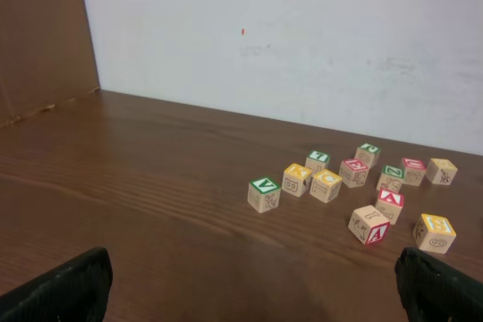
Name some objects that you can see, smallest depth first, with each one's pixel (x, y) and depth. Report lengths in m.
- wooden alphabet block: [432, 233]; 0.317 m
- wooden alphabet block: [367, 223]; 0.320 m
- wooden alphabet block: [264, 192]; 0.353 m
- wooden alphabet block: [390, 204]; 0.353 m
- wooden alphabet block: [326, 185]; 0.380 m
- wooden alphabet block: [297, 180]; 0.388 m
- wooden alphabet block: [392, 178]; 0.409 m
- wooden alphabet block: [353, 173]; 0.413 m
- wooden alphabet block: [316, 161]; 0.429 m
- wooden alphabet block: [415, 170]; 0.432 m
- wooden alphabet block: [438, 171]; 0.443 m
- wooden alphabet block: [368, 154]; 0.466 m

